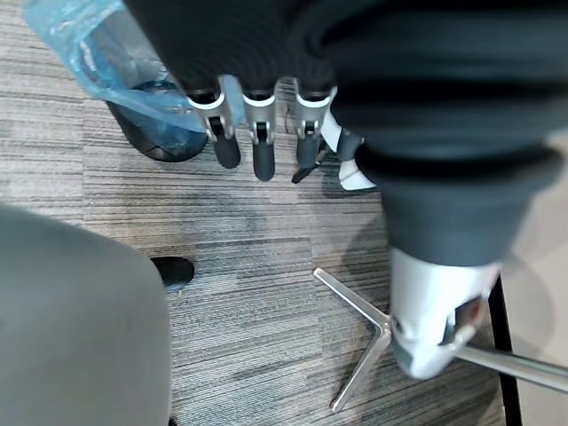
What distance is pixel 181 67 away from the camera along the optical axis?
7.6cm

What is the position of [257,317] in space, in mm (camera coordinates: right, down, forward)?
(-76, 216, 593)

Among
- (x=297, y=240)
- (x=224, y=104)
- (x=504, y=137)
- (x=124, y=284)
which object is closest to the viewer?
(x=504, y=137)

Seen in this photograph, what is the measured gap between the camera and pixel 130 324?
0.160 meters

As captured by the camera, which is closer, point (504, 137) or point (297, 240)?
point (504, 137)

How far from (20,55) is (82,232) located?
0.595m

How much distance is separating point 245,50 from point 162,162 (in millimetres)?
558

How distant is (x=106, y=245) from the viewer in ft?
0.566

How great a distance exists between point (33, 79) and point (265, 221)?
0.520m

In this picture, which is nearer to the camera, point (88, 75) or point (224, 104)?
point (224, 104)

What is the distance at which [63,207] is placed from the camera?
1.591 feet

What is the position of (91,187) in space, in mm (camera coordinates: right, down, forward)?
(-378, -61, 505)

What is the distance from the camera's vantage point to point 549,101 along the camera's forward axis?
0.047 metres

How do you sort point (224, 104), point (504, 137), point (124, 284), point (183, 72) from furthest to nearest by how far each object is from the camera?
point (124, 284), point (224, 104), point (183, 72), point (504, 137)

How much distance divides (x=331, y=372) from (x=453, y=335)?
0.662m

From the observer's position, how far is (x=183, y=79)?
0.278 feet

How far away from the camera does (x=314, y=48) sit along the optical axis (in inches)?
2.51

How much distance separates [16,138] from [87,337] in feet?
1.837

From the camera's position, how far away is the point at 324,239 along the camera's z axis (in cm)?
68.4

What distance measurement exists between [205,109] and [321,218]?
584mm

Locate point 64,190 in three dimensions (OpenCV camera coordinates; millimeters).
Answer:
(-417, -54, 488)

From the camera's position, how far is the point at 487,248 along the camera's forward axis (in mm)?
60

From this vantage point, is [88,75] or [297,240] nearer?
[88,75]
